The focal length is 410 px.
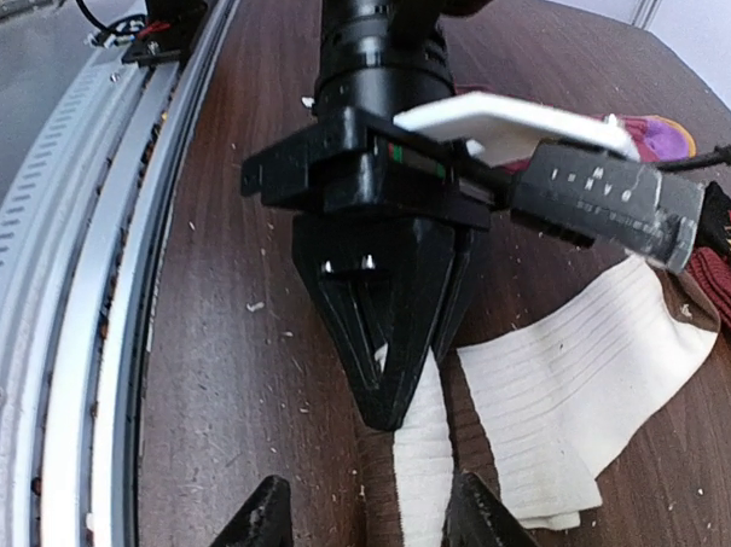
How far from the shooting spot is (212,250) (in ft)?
0.675

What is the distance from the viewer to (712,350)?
0.640 ft

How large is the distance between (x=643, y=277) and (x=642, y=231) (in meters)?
0.163

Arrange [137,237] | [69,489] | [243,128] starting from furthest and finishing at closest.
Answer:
[243,128], [137,237], [69,489]

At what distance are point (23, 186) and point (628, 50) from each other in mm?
720

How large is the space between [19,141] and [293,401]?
313 mm

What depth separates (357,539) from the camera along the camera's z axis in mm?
139

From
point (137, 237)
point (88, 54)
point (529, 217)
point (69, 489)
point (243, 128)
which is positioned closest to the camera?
point (529, 217)

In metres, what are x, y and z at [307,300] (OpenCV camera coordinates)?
(-0.028, 0.013, 0.195)

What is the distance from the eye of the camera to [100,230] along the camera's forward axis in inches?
8.12

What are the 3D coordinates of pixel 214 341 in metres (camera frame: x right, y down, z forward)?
(-0.070, 0.031, 0.179)

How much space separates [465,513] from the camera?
0.267ft

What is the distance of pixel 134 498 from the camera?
0.138m

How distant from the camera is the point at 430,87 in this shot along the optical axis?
145 mm

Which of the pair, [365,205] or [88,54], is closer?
[365,205]

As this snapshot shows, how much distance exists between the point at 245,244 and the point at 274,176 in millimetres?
87

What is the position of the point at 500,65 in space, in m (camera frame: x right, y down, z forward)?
(0.130, -0.199, 0.346)

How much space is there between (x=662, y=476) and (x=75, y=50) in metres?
0.614

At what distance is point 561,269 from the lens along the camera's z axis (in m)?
0.218

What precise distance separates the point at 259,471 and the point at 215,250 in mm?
114

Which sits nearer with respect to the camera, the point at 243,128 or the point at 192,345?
the point at 192,345

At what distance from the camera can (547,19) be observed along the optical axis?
456 mm

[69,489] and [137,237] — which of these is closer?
[69,489]
